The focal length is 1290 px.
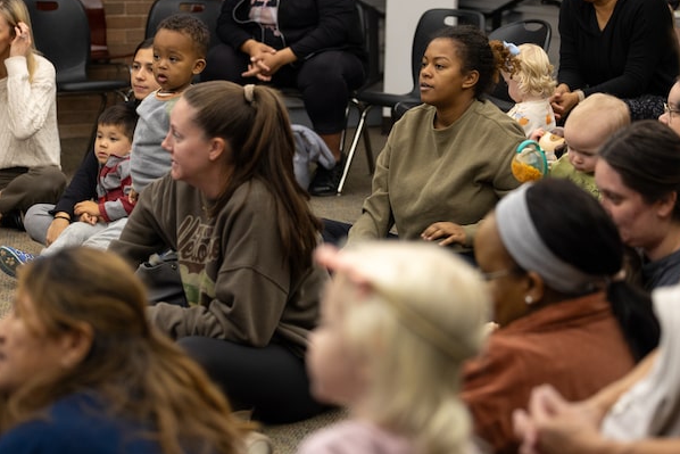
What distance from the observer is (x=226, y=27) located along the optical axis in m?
6.75

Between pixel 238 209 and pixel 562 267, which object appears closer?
pixel 562 267

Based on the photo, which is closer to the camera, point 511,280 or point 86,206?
point 511,280

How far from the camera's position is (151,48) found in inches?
203

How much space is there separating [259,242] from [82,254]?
1337mm

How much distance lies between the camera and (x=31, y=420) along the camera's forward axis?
185cm

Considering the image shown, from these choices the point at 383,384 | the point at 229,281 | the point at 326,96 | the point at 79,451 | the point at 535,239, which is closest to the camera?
the point at 383,384

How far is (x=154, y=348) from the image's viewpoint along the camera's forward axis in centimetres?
199

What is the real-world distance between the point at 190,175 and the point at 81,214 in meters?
1.67

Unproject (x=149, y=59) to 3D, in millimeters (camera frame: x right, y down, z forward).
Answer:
(-752, -660, 5109)

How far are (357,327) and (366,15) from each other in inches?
256

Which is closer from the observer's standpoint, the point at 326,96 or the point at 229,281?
the point at 229,281

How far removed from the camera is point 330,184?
21.5 ft

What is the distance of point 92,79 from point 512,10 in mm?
2744

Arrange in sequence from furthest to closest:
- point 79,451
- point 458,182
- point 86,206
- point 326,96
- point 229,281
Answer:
point 326,96
point 86,206
point 458,182
point 229,281
point 79,451

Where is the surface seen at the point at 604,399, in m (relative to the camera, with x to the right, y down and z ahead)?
(0.40, 0.26, 1.97)

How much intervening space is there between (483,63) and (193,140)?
1.35 m

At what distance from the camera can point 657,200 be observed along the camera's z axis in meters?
2.80

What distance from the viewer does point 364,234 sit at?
4239 mm

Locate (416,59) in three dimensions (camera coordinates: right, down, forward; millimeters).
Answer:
(402, -875, 6770)

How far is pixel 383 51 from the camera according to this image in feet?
28.9

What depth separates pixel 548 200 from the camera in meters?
2.21

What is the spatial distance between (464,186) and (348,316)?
2703 mm
